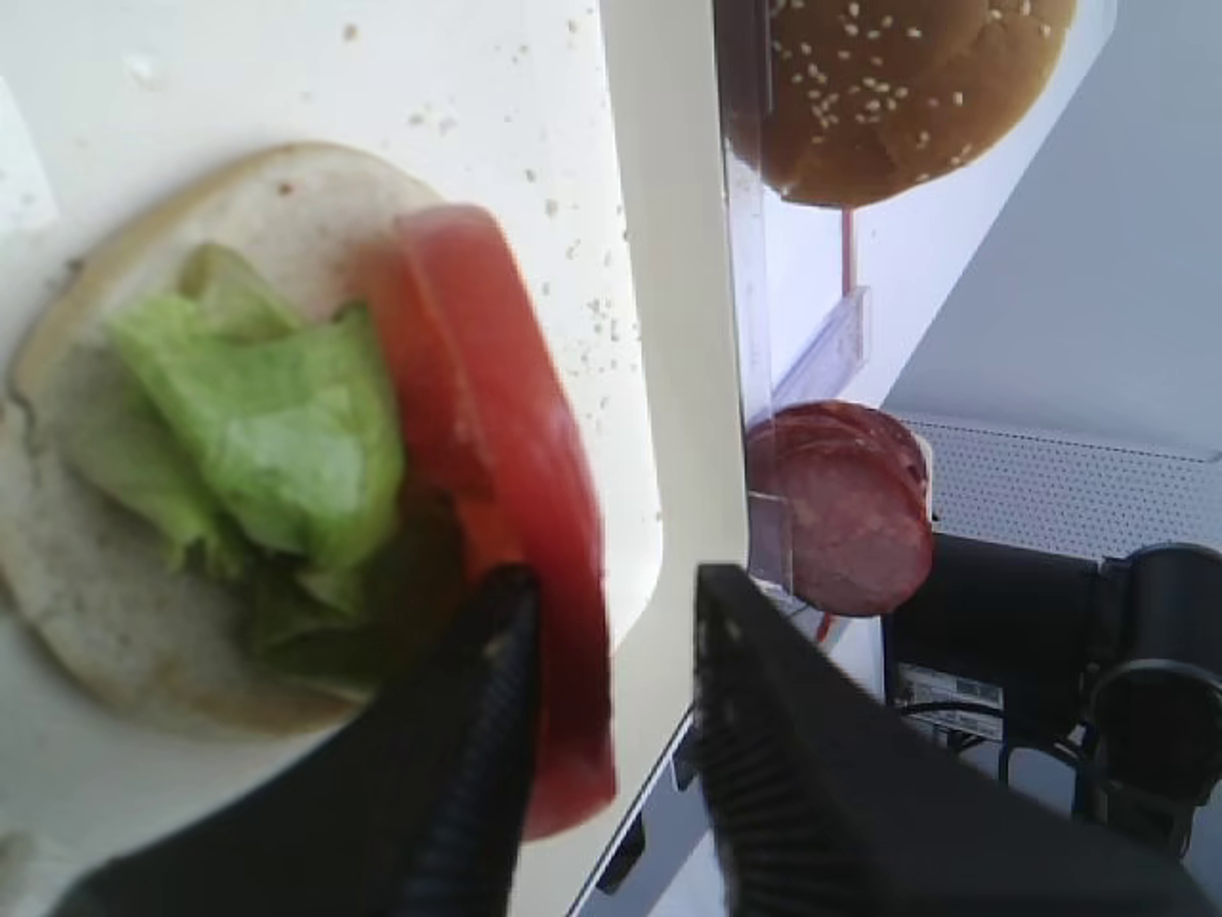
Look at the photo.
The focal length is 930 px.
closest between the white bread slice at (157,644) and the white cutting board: the white bread slice
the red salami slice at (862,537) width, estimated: 1.6 in
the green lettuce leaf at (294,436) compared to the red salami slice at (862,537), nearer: the green lettuce leaf
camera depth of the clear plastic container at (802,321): 14.6 in
